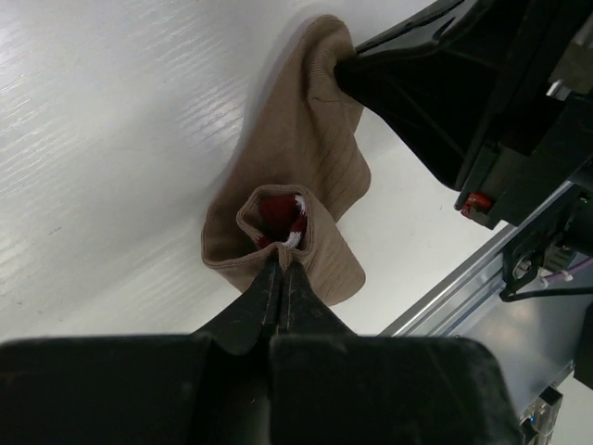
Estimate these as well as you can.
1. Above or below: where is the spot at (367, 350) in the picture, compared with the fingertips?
below
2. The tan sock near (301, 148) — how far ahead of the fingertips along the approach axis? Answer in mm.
62 millimeters
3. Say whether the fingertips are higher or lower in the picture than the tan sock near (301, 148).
lower
